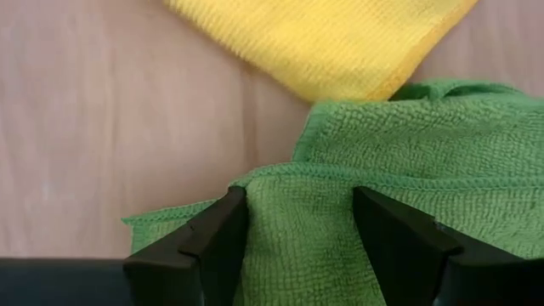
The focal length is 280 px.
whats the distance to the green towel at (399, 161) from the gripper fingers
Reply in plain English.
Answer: Right now, the green towel at (399, 161) is 0.041 m from the gripper tips.
